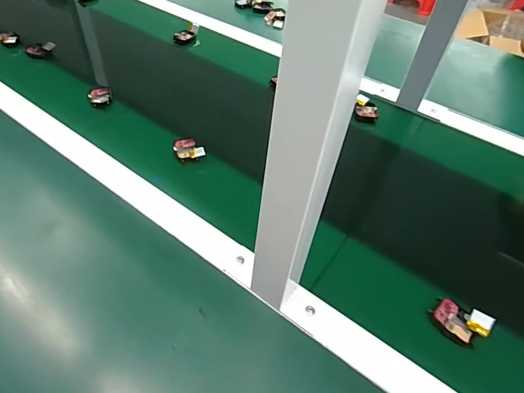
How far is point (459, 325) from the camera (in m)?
0.399
